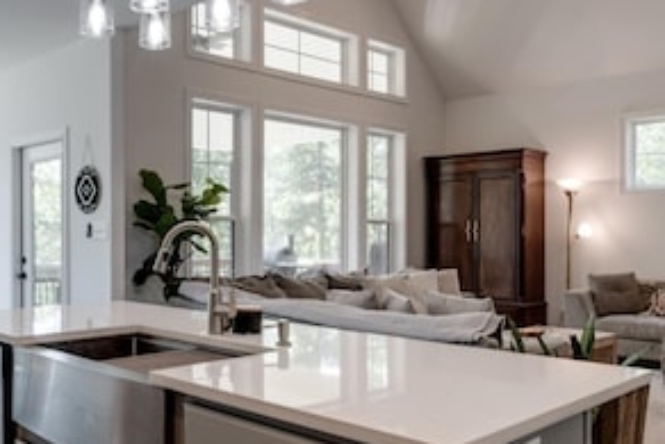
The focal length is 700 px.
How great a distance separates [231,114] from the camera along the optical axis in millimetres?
6240

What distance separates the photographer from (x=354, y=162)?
757 centimetres

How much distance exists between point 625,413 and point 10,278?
4.79 metres

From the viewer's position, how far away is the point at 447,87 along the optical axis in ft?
29.5

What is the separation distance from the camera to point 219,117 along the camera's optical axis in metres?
6.12

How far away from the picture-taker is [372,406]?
4.73ft

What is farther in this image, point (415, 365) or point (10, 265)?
point (10, 265)

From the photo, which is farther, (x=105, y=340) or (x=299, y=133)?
(x=299, y=133)

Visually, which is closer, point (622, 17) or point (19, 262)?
point (19, 262)

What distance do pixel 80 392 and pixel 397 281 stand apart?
445 centimetres

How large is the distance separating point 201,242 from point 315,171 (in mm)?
1787

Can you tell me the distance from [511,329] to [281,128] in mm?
3857

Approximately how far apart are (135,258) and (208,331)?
294cm

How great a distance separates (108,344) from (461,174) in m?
6.30

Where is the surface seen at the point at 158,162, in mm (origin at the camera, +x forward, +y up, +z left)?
(5301, 462, 1367)

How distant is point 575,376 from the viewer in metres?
1.82

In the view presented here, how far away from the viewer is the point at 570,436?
5.59 feet

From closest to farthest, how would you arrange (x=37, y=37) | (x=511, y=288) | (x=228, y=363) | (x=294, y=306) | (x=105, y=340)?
1. (x=228, y=363)
2. (x=105, y=340)
3. (x=294, y=306)
4. (x=37, y=37)
5. (x=511, y=288)

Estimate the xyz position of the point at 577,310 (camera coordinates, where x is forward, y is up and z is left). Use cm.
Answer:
(739, -86, -228)

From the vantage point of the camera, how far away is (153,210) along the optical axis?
4992 millimetres

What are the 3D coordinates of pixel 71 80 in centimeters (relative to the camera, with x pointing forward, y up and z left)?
(524, 112, 206)

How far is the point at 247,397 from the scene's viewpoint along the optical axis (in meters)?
1.48

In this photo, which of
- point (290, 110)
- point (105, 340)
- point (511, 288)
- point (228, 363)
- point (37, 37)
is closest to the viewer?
point (228, 363)
